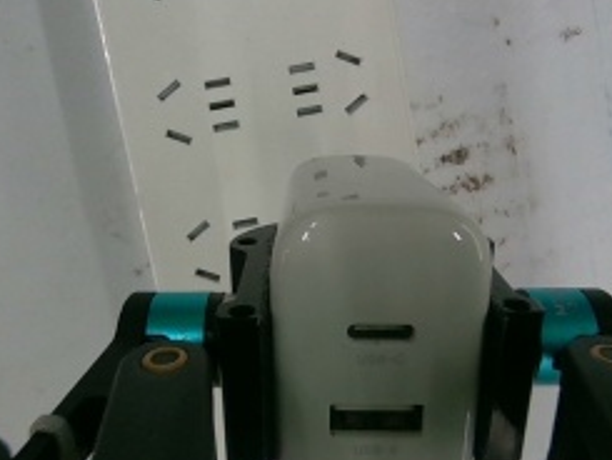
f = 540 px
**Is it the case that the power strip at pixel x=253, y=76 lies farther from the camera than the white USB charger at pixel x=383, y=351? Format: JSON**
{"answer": true}

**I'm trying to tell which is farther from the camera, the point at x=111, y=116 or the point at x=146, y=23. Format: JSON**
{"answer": "point at x=111, y=116"}

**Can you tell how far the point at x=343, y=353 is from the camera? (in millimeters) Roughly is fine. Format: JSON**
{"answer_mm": 77}

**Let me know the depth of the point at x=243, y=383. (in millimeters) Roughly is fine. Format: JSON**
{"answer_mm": 78}

